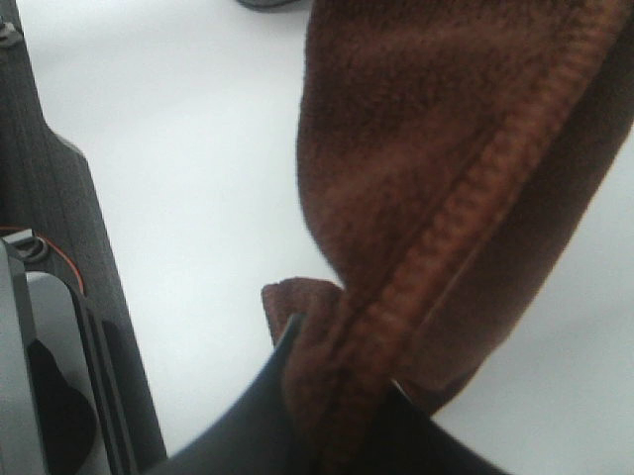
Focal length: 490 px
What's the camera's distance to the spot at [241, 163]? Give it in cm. 37.5 cm
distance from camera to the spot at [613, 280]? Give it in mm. 354 mm
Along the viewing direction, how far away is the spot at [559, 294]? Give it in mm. 352 mm
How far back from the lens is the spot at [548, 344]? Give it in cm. 33.9 cm
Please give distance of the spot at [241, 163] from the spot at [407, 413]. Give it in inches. 12.4 in
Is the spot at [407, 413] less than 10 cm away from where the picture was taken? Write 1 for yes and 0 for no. 1
